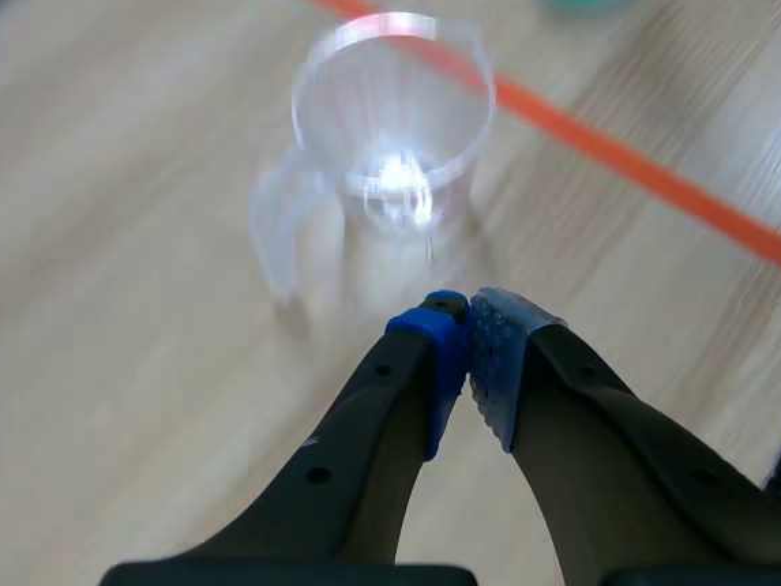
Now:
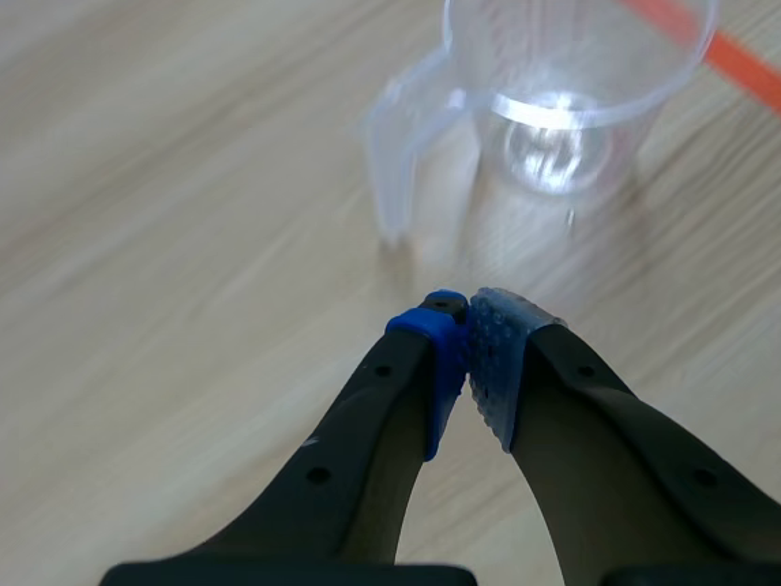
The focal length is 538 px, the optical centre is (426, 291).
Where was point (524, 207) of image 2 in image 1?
[390, 251]
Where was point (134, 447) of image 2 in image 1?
[81, 542]
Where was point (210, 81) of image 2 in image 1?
[83, 189]
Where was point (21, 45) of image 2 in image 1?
out of view
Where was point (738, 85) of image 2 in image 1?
[533, 124]
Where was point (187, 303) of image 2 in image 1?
[106, 397]
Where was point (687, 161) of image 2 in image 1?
[508, 190]
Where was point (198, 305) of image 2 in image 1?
[117, 397]
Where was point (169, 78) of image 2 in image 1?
[40, 192]
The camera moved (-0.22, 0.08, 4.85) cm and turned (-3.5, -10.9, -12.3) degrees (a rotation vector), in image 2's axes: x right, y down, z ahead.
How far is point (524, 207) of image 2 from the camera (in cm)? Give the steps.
Same point in image 1: (390, 251)
Lens distortion: small
Corrected for the turn = (390, 251) rotated by (3.5, 10.9, 12.3) degrees = (505, 222)
Parallax in x = 505 - 524 = -19 px
Pixels from centre = 505 - 426 = 79 px
Depth = (focal length * move right - pixels from centre * move ahead) / parallax = (538 * (-0.22) - 79 * 4.85) / (-19) = (-118.36 - 383.15) / (-19) = -501.51 / (-19) = 26.4 cm
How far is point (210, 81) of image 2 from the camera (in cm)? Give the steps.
Same point in image 1: (83, 189)
Lens distortion: small
Corrected for the turn = (83, 189) rotated by (3.5, 10.9, 12.3) degrees = (238, 110)
Parallax in y = 110 - 81 = 29 px
Pixels from centre = 110 - 291 = -181 px
Depth = (focal length * move down - pixels from centre * move ahead) / parallax = (538 * 0.08 - (-181) * 4.85) / 29 = (43.04 - (-877.85)) / 29 = 920.89 / 29 = 31.8 cm
